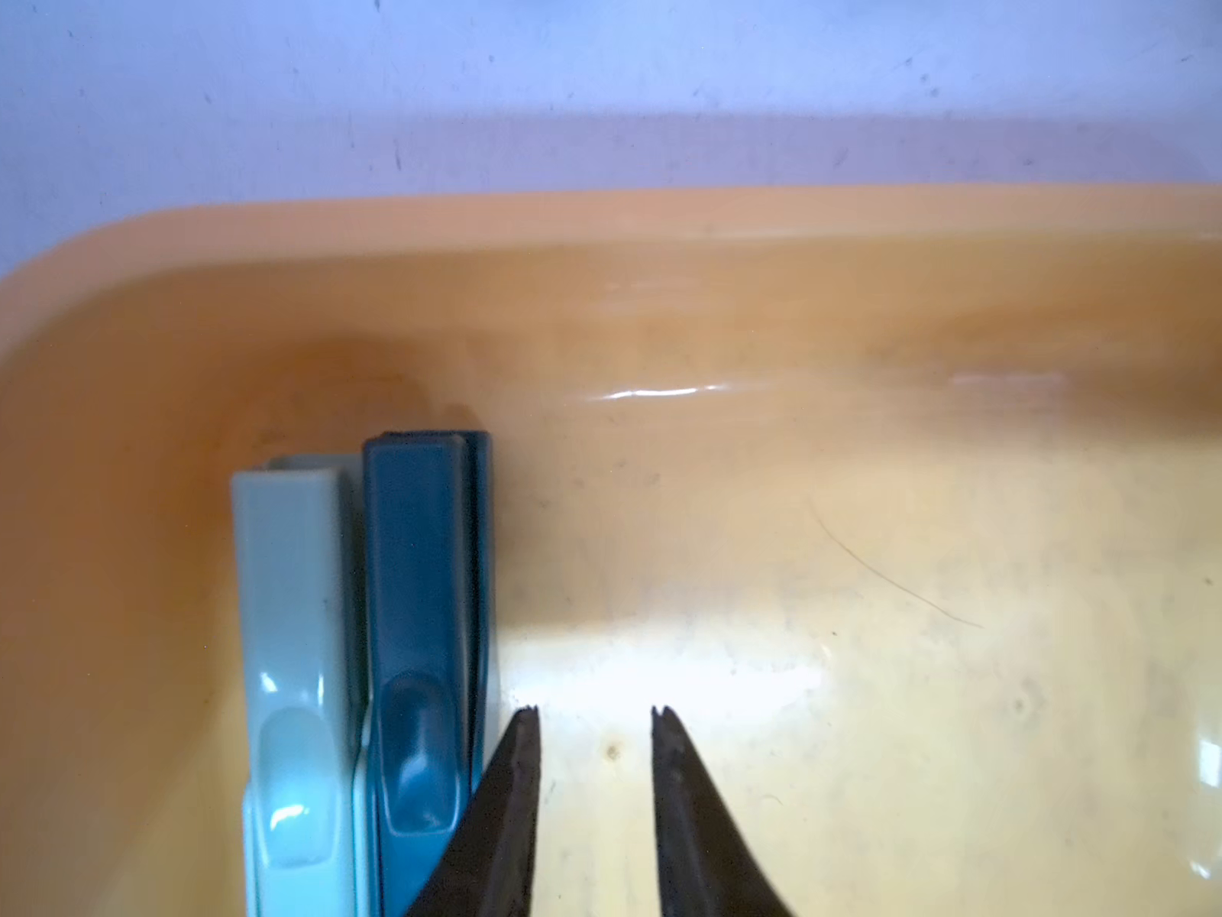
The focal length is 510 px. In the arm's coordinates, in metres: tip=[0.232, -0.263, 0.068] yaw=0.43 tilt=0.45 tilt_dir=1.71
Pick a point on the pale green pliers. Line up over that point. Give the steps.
Pale green pliers: at (287, 619)
Going straight down, the gripper lands at: (565, 634)
Error right in the picture ≈ -0.059 m
Error up in the picture ≈ 0.018 m
Picture right, in the arm's axes = (cos(yaw), sin(yaw)) = (cos(0.43), sin(0.43)) = (0.909, 0.417)
Picture up, in the arm's axes = (-sin(yaw), cos(yaw)) = (-0.417, 0.909)
Move = error right × picture right + error up × picture up = -0.059 × (0.909, 0.417) + 0.018 × (-0.417, 0.909) = (-0.061, -0.008) m
New position = tip + move = (0.232, -0.263) + (-0.061, -0.008) = (0.171, -0.271) m
Length of the move = √((-0.061)² + (-0.008)²) = 0.062 m
Already lined up (within 0.02 m)? 0.062 ≥ 0.02, so no
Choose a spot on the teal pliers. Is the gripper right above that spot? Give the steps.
Teal pliers: at (419, 596)
Going straight down, the gripper lands at: (565, 634)
Error right in the picture ≈ -0.033 m
Error up in the picture ≈ 0.021 m
Picture right, in the arm's axes = (cos(yaw), sin(yaw)) = (cos(0.43), sin(0.43)) = (0.909, 0.417)
Picture up, in the arm's axes = (-sin(yaw), cos(yaw)) = (-0.417, 0.909)
Move = error right × picture right + error up × picture up = -0.033 × (0.909, 0.417) + 0.021 × (-0.417, 0.909) = (-0.039, 0.005) m
New position = tip + move = (0.232, -0.263) + (-0.039, 0.005) = (0.193, -0.258) m
Length of the move = √((-0.039)² + 0.005²) = 0.039 m
Lined up (within 0.02 m)? 0.039 ≥ 0.02, so no
